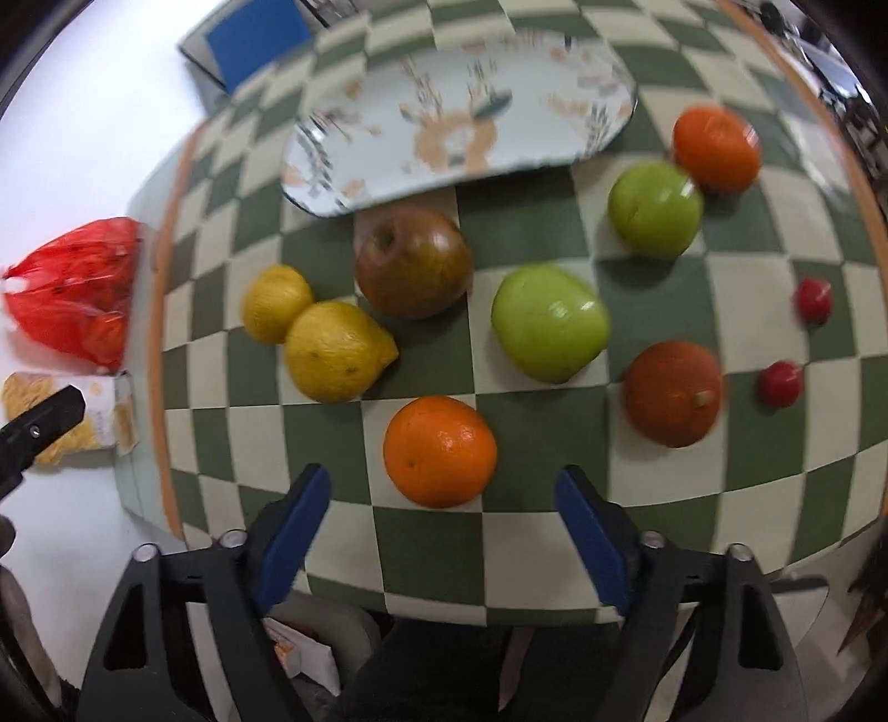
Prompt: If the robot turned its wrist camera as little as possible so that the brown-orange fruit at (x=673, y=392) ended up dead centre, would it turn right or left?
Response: Right

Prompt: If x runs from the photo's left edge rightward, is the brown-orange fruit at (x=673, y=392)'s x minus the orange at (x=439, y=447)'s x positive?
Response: Yes

